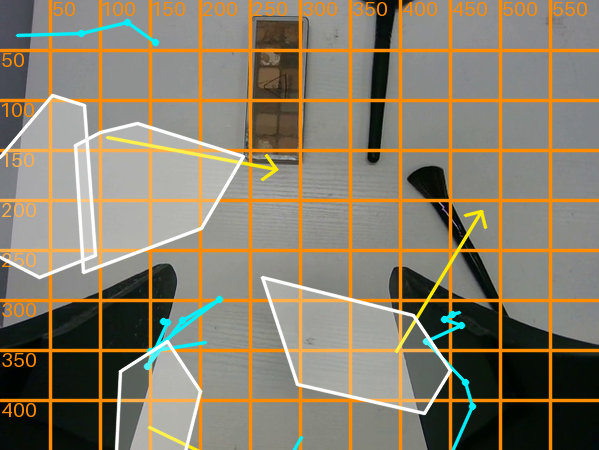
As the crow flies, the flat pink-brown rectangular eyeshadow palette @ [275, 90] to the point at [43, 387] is 30 centimeters.
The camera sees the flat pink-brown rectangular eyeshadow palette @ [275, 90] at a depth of 32 centimeters.
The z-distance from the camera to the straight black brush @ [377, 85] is 32 centimeters.
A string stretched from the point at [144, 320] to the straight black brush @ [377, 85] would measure 28 centimeters.
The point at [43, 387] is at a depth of 7 centimeters.
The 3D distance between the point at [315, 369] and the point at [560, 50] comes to 35 centimeters.
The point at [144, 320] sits 12 centimeters from the camera.
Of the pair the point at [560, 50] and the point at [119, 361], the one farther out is the point at [560, 50].
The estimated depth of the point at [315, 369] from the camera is 32 centimeters.
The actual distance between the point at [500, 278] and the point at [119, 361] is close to 31 centimeters.
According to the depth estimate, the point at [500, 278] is 31 centimeters from the camera.
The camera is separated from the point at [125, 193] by 33 centimeters.
